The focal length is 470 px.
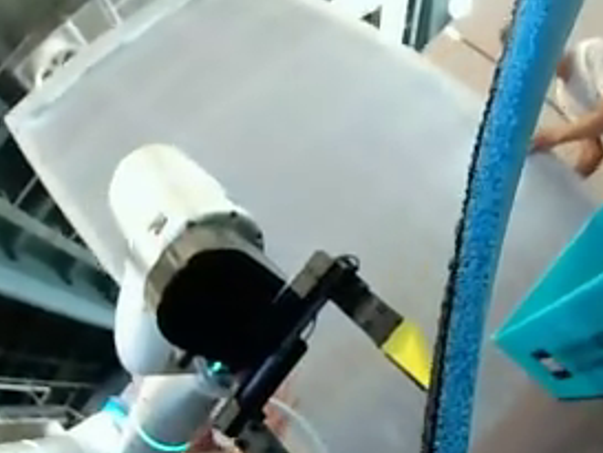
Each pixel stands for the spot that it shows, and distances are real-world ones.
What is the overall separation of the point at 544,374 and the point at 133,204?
0.55 m

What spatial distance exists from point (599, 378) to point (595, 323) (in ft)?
0.38

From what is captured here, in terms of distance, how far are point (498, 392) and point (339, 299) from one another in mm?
698

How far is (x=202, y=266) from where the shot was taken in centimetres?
25.3

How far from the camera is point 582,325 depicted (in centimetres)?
39.0

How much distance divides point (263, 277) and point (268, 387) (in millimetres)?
70

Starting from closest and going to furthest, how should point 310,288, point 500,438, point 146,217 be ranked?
point 310,288
point 146,217
point 500,438

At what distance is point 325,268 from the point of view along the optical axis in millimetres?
282

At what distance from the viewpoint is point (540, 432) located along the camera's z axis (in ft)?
1.79

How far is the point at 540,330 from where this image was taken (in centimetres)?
47.4

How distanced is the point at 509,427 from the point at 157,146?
690mm

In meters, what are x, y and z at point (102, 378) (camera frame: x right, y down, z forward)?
(-3.216, 2.053, 6.553)

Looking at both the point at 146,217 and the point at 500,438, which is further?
the point at 500,438

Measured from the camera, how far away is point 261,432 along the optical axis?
0.26 meters

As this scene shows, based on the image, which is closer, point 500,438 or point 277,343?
point 277,343

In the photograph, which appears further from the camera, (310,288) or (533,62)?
(310,288)

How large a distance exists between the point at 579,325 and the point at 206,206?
0.37m

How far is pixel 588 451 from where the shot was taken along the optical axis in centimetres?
37.6

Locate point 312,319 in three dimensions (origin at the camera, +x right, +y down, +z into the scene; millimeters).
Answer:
(7, 58, 288)

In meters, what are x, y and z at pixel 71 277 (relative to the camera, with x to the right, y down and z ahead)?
(-3.051, 0.425, 5.598)

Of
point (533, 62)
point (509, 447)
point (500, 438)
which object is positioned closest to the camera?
point (533, 62)

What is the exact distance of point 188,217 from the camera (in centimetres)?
34.0

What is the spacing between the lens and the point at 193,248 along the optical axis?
0.26m
